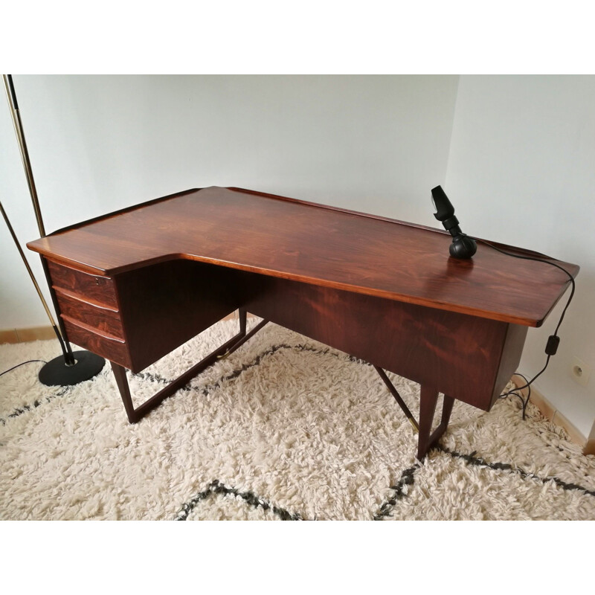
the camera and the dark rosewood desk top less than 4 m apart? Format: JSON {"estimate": true}
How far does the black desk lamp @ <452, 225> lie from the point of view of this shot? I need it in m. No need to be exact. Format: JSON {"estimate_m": 1.7}
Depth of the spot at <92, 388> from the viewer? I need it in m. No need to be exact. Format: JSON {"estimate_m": 2.3}
